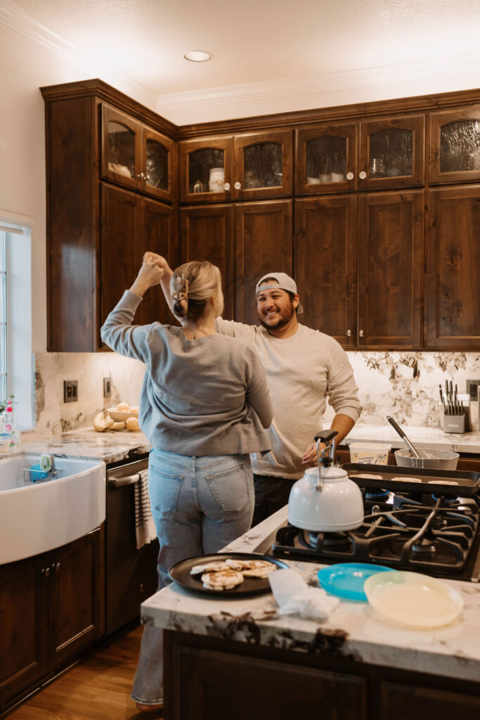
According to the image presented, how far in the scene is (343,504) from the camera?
1.27 m

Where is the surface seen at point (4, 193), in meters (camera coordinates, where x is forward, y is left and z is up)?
(3.08, 1.11, 0.78)

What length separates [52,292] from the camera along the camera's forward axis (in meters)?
3.34

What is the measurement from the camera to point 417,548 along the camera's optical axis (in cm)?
123

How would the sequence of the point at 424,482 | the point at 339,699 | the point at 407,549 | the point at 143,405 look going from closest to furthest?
the point at 339,699
the point at 407,549
the point at 424,482
the point at 143,405

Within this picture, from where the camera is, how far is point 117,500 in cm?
298

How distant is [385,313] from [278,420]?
1325mm

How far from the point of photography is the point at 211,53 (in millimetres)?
3602

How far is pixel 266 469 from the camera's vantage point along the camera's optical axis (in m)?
2.59

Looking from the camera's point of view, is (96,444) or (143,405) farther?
(96,444)

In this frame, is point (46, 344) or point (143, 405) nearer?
point (143, 405)

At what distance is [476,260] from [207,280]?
2.04 m

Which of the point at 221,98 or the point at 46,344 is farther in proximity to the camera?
the point at 221,98

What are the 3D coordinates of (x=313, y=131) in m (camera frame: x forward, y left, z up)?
(3.75, -0.42, 1.30)

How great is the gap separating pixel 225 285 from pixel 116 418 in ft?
3.47

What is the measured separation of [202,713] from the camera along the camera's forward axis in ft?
3.62

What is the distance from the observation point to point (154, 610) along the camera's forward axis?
1070 millimetres

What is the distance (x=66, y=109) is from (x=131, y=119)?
371mm

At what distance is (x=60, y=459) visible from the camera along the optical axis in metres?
2.86

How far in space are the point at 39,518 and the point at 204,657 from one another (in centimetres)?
152

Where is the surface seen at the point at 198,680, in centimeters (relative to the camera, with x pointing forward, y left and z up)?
(110, 7, -54)

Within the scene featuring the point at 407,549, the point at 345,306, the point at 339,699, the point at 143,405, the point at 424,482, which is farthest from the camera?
the point at 345,306

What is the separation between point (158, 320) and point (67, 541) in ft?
5.42
